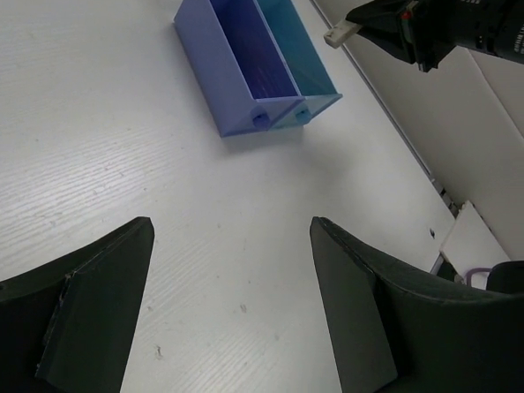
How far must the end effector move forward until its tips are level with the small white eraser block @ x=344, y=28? 29.1 centimeters
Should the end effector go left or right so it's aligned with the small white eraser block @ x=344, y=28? Right
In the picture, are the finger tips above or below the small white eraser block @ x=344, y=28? Below
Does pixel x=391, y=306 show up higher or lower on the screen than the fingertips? Lower
